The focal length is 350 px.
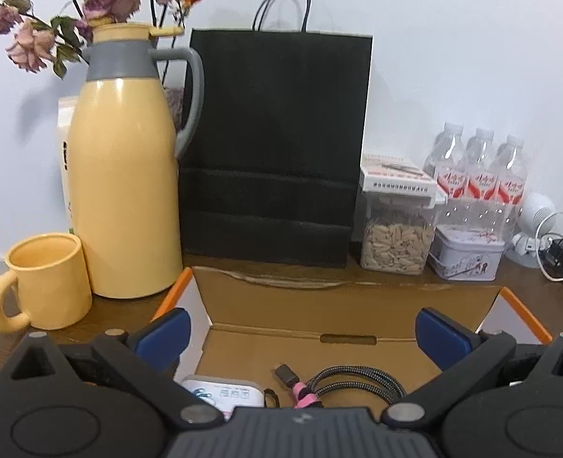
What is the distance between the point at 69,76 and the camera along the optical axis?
1.793 feet

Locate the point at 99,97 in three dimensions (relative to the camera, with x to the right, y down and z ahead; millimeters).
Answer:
(-195, -137, 321)

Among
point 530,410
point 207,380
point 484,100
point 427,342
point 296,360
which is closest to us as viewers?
point 530,410

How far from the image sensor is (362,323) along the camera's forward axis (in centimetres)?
34.0

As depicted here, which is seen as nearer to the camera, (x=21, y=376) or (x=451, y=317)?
(x=21, y=376)

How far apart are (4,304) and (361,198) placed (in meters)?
0.505

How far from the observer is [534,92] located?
1.593 feet

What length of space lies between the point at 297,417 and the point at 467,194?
1.820 feet

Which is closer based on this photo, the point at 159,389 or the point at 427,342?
the point at 159,389

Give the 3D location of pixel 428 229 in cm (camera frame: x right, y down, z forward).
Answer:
(20.6, 0.1, 46.4)

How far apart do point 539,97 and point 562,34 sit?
0.153 meters

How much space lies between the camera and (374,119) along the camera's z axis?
54.1 centimetres

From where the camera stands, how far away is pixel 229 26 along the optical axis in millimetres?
503

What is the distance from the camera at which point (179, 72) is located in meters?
0.528

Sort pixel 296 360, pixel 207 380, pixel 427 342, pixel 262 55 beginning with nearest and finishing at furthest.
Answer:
pixel 427 342
pixel 207 380
pixel 296 360
pixel 262 55

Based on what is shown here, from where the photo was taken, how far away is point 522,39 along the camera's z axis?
45.4cm

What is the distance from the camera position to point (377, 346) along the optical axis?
33.6 cm

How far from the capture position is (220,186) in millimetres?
487

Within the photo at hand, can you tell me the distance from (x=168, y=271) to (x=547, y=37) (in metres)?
0.745

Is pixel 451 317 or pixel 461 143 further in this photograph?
pixel 461 143

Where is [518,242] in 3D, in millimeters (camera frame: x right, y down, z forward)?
(440, 27, 550)

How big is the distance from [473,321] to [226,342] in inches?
10.27

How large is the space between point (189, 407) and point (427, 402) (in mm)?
48
